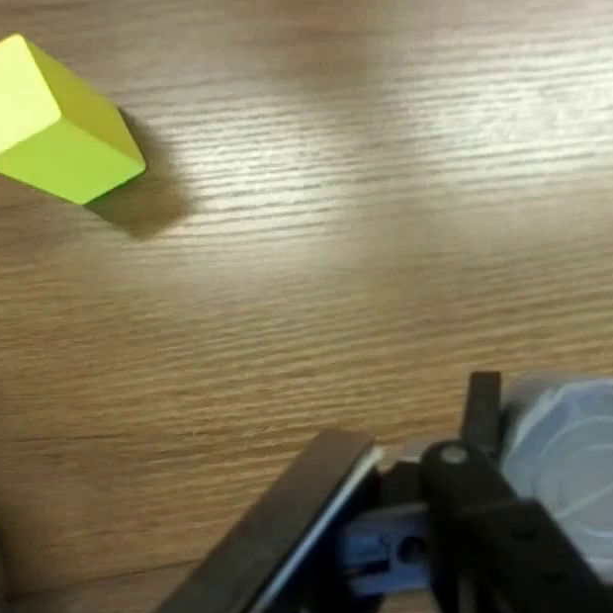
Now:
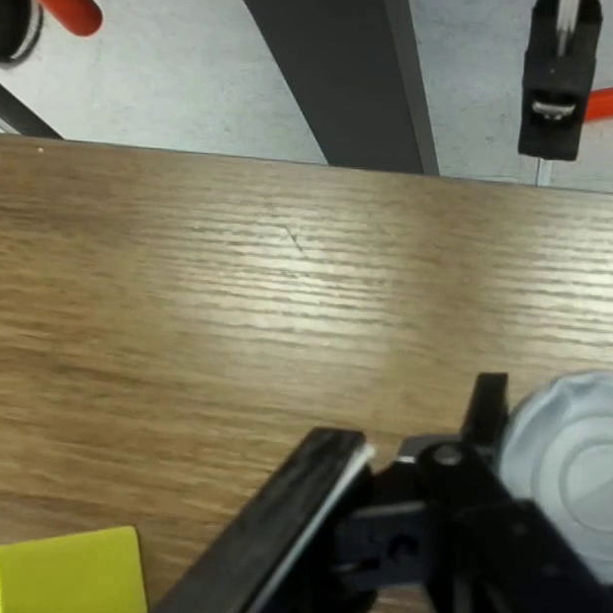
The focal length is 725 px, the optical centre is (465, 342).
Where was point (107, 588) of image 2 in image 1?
[114, 128]
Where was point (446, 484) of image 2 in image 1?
on the gripper
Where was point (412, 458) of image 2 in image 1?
on the gripper
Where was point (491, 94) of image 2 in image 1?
out of view
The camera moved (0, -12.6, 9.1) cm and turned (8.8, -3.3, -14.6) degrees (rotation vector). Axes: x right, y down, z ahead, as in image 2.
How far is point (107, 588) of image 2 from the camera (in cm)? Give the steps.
Same point in image 1: (114, 128)
Lens distortion: small
Corrected for the turn = (114, 128) rotated by (-8.8, 3.3, 14.6) degrees = (224, 177)
Shift in y = 177 - 588 = -411 px
Pixels from centre = 177 - 342 = -165 px
Depth = (focal length × move down - pixels from centre × move ahead) / shift = (725 × (-12.6) - (-165) × 9.1) / (-411) = (-9135 - (-1501.5)) / (-411) = -7633.5 / (-411) = 18.6 cm
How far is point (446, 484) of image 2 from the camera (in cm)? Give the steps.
Same point in image 1: it moves with the camera, so can't triangulate
Estimated depth ≈ 11.5 cm
